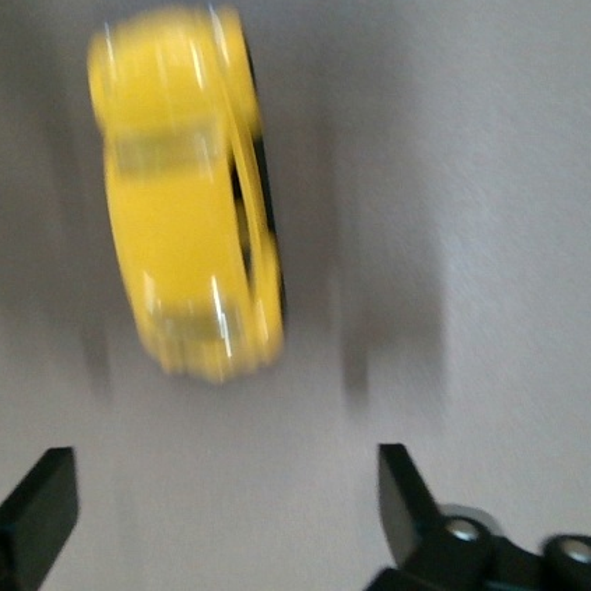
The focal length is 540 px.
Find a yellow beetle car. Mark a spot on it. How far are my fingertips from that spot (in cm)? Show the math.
Where the fingertips would meet: pixel (229, 454), depth ~ 16.4 cm
Yellow beetle car: pixel (169, 73), depth ~ 12.5 cm
Ahead = object depth - fingertip depth = 12.5 - 16.4 = -3.9 cm
Right of the fingertips ~ -1.1 cm
Down from the fingertips ~ -10.2 cm
Total distance = sqrt(ahead**2 + right**2 + down**2) = sqrt((-3.9)**2 + (-1.1)**2 + (-10.2)**2) = 11.0 cm
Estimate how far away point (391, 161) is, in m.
0.16
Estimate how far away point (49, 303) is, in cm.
18.3
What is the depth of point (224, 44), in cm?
13.2
